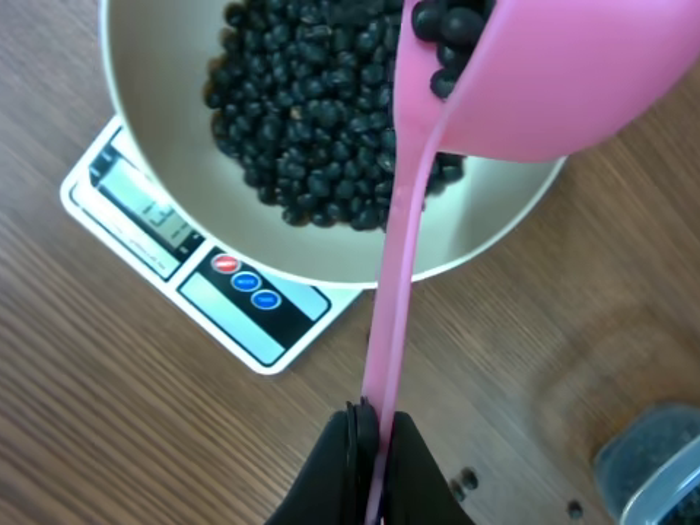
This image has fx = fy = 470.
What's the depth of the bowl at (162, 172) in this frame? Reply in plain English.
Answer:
Estimated at 0.170 meters.
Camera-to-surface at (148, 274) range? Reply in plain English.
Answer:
The surface at (148, 274) sits about 0.259 meters away.
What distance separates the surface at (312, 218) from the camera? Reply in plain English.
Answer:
The depth is 0.221 meters.
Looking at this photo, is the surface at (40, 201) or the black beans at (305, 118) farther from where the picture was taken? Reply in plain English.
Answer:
My answer is the surface at (40, 201).
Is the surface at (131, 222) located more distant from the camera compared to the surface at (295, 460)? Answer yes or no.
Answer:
no
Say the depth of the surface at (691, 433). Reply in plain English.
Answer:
Estimated at 0.249 meters.
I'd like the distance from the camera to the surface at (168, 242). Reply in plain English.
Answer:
Close to 0.254 meters.
